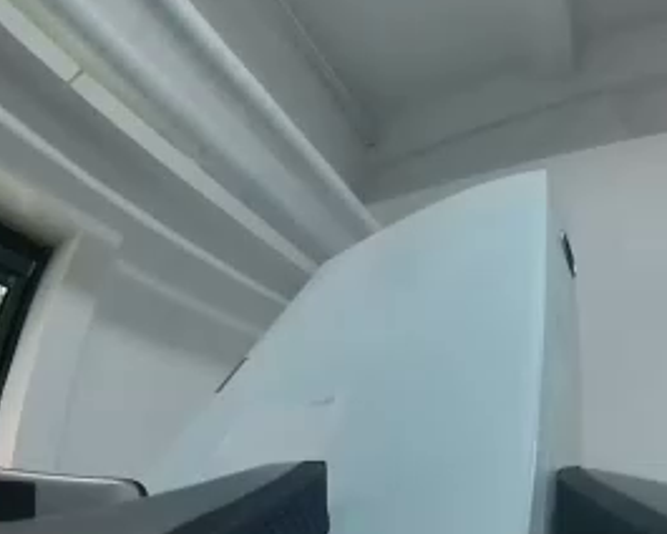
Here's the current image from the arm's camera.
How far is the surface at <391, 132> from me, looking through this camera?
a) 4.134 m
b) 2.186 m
b
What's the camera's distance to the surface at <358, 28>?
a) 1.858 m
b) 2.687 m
a
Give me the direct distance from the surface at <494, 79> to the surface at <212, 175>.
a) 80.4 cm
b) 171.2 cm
b
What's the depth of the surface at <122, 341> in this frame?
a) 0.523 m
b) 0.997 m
b
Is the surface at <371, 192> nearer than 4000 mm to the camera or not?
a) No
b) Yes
b
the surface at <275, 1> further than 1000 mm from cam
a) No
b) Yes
b
